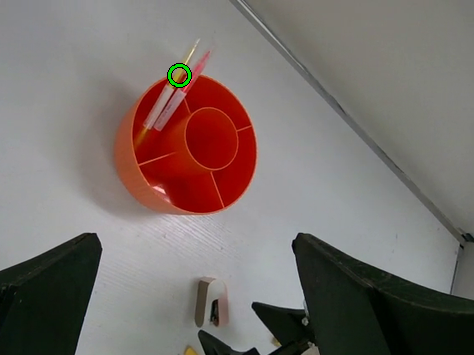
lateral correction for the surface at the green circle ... left
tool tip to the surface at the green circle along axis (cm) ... 21.7
